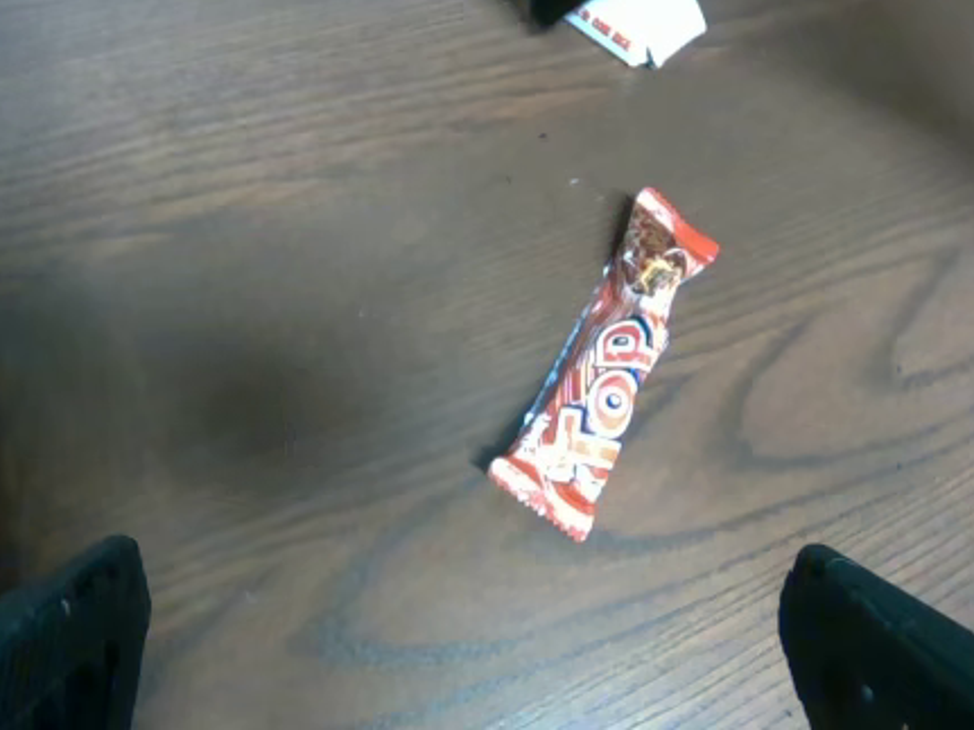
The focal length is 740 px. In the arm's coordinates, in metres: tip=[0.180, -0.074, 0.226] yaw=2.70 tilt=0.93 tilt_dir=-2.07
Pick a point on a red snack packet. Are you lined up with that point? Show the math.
Red snack packet: at (557, 466)
Going straight down, the gripper lands at: (416, 660)
Error right in the picture: about 0.062 m
Error up in the picture: about 0.082 m
Picture right, in the arm's axes = (cos(yaw), sin(yaw)) = (cos(2.70), sin(2.70)) = (-0.904, 0.427)
Picture up, in the arm's axes = (-sin(yaw), cos(yaw)) = (-0.427, -0.904)
Move = error right * picture right + error up * picture up = 0.062 * (-0.904, 0.427) + 0.082 * (-0.427, -0.904) = (-0.091, -0.048) m
Target = tip + move = (0.180, -0.074) + (-0.091, -0.048) = (0.089, -0.122) m
Length of the move = sqrt((-0.091)^2 + (-0.048)^2) = 0.103 m
Lined up (within 0.02 m)? 0.103 >= 0.02, so no
